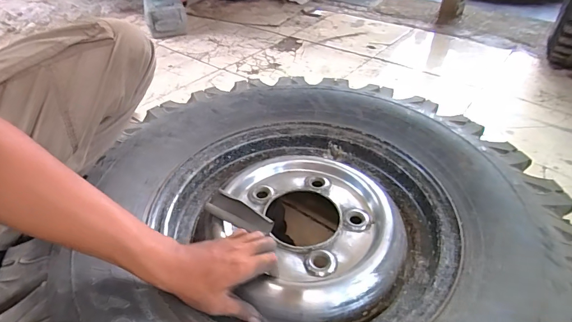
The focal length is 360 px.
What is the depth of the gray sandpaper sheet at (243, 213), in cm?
52.4
